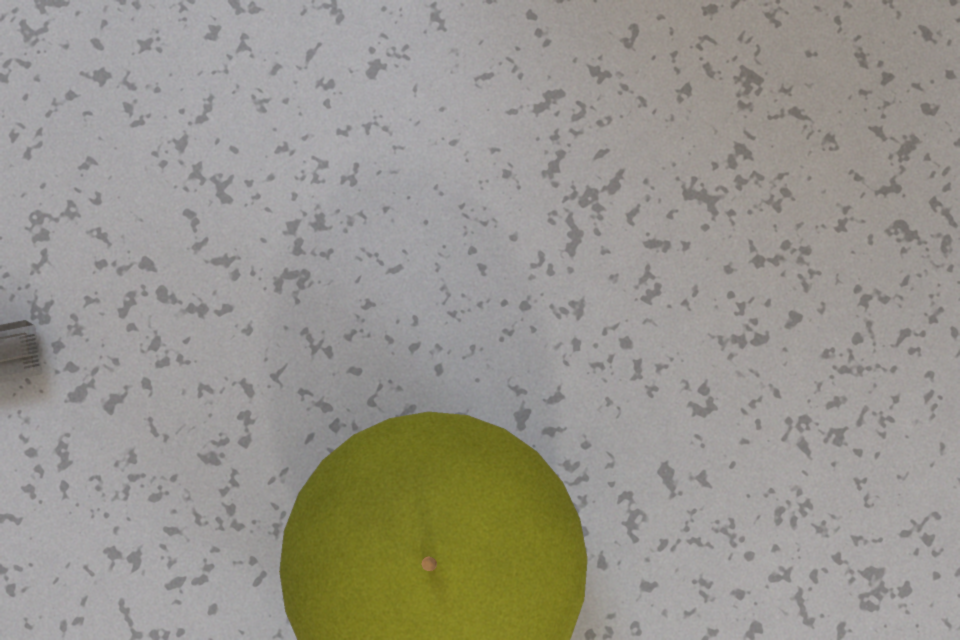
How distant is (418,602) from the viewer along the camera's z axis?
0.868 feet

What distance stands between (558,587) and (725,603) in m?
0.06

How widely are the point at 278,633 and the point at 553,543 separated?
0.256 ft

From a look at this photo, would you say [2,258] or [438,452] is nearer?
[438,452]

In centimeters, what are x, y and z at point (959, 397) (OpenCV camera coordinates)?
(11.0, 1.8, 32.9)

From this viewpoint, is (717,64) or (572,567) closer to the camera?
(572,567)

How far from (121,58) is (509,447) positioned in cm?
13.9

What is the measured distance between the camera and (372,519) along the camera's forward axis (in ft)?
0.88

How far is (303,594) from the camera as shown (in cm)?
27.5

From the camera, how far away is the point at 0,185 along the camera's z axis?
336 millimetres

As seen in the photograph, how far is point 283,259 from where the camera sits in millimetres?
334

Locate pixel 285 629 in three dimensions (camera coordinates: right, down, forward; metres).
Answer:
(-0.043, 0.069, 0.319)

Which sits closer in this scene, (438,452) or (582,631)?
(438,452)

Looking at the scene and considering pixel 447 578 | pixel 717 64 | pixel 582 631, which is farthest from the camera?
pixel 717 64

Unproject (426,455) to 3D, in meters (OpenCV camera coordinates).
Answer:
(-0.010, 0.026, 0.275)

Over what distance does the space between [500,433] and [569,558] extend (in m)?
0.03

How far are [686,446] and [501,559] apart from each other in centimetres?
7.5

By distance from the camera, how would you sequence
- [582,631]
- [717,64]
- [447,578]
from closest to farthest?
[447,578] → [582,631] → [717,64]

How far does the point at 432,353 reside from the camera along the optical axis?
33.0 cm

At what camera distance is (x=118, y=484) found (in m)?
0.32

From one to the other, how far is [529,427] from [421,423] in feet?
0.16

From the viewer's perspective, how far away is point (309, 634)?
27.6 cm

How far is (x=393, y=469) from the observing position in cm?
27.3
